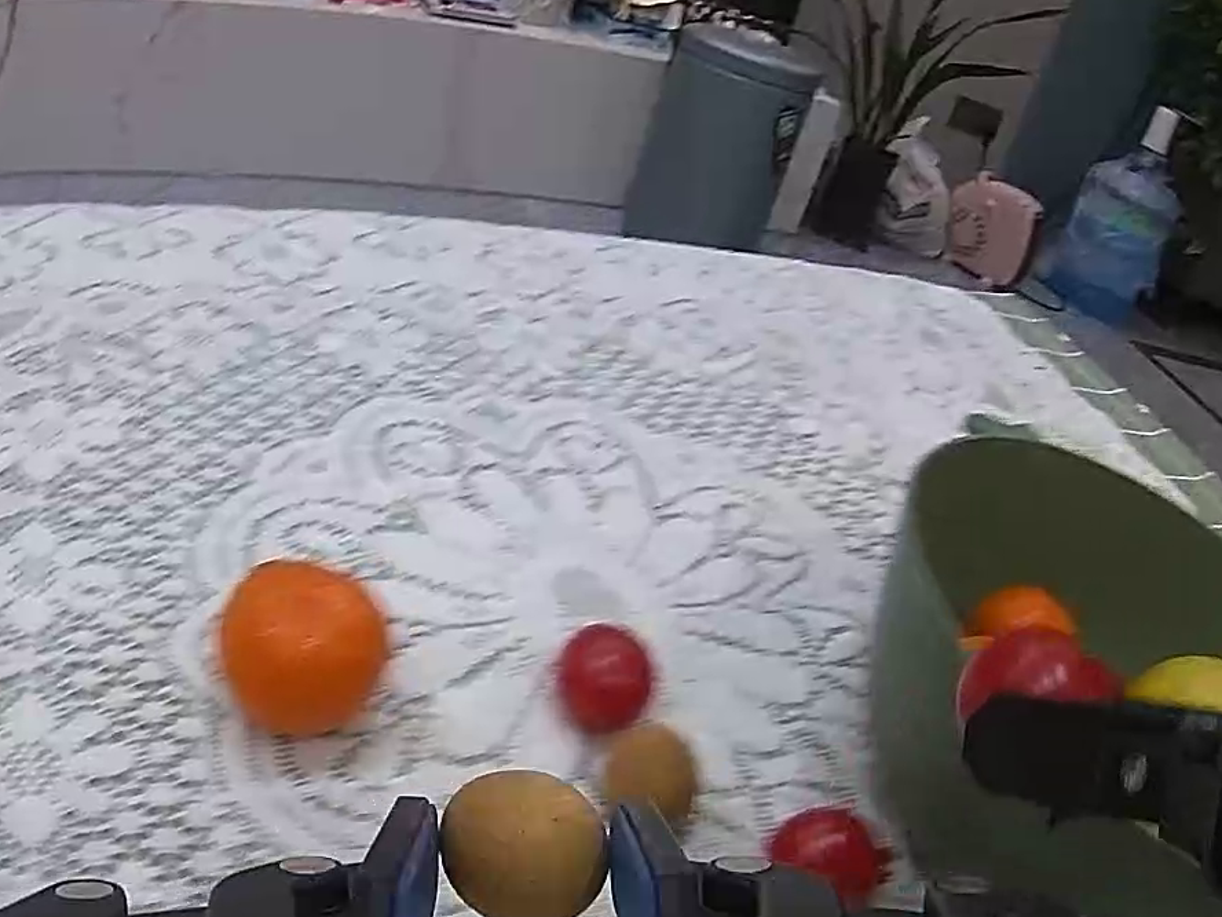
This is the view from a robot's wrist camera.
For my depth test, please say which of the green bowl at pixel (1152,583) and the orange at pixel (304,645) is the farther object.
The green bowl.

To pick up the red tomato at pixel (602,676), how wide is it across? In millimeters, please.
28 millimeters.

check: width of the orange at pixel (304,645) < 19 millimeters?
No.

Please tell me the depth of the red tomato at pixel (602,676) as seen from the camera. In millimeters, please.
286 millimeters.

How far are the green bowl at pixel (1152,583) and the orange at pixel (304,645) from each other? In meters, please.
0.310 meters.

